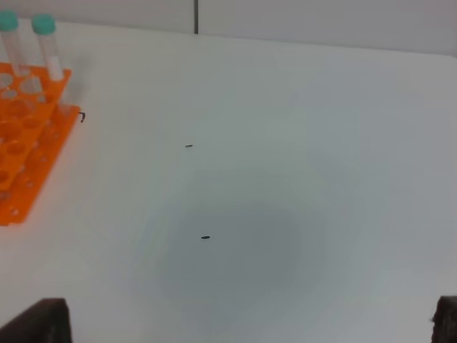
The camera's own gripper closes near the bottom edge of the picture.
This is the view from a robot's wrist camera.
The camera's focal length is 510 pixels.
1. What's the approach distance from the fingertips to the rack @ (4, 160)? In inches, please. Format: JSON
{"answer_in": 13.2}
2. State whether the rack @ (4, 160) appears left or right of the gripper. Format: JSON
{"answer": "left"}
